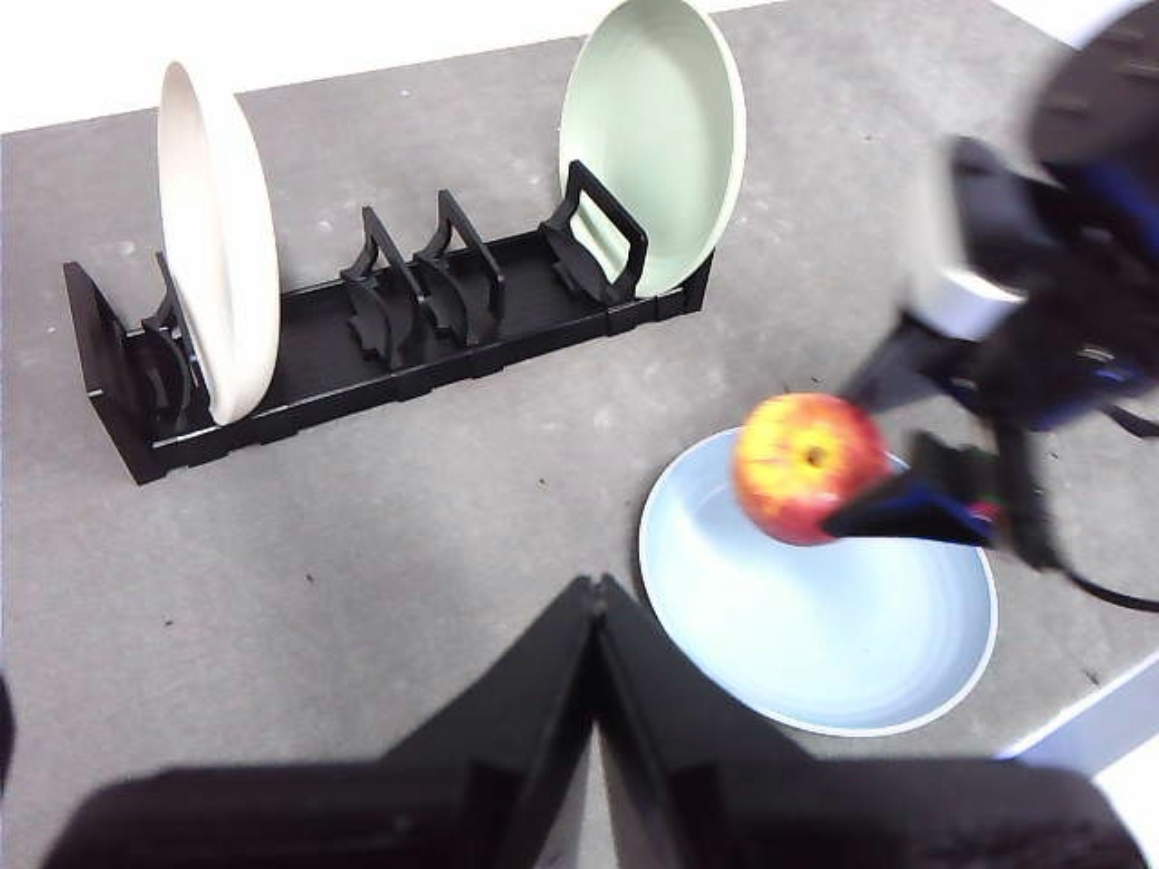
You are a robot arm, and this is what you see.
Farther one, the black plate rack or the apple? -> the black plate rack
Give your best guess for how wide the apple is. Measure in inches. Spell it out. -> three inches
